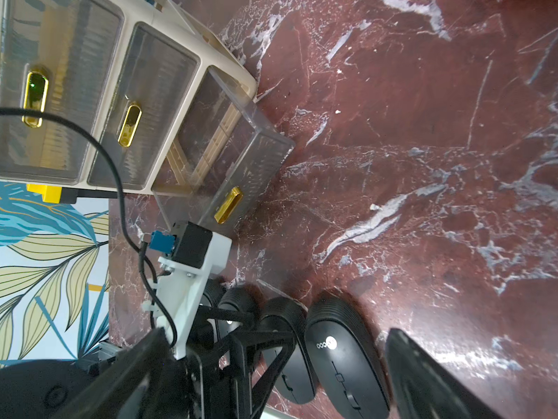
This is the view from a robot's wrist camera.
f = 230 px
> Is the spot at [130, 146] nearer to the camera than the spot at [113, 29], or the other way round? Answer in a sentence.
In this photo, of the spot at [113, 29] and the spot at [130, 146], the one closer to the camera is the spot at [113, 29].
